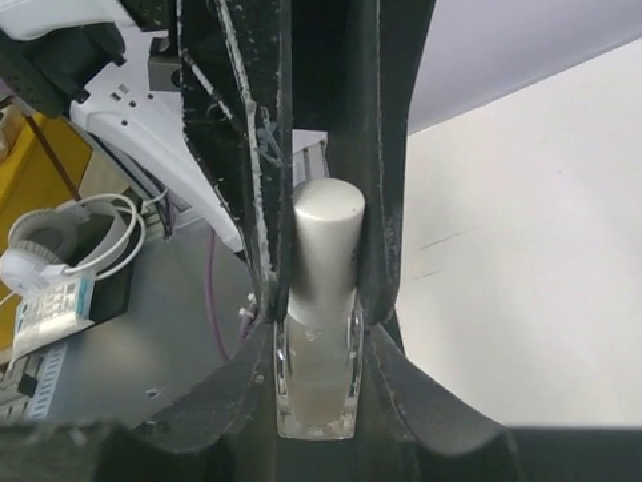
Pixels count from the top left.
Camera-to-point at [124, 246] range in cm? Format: JSON
Answer: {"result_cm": 82.4}
Between the point at [84, 304] and the point at [263, 360], which is further from where the shot was taken? Format: JSON
Answer: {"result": "point at [84, 304]"}
Figure out whether the point at [468, 115] or the point at [588, 163] is nearer the camera. Format: JSON
Answer: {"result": "point at [588, 163]"}
How far off is the point at [468, 115] from the point at [568, 60] in cm? Format: JSON
Answer: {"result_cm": 19.2}
Not the pixel distance, the real one: how far is the point at [263, 360] from the point at [588, 163] in cm? Format: JSON
Answer: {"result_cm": 56.8}
Does the point at [524, 123] sit beyond the 50 cm mark from the camera? Format: JSON
Answer: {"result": true}
Find the distance between the point at [568, 60] and the camera. In cm, please. Format: JSON
Answer: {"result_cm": 76.8}
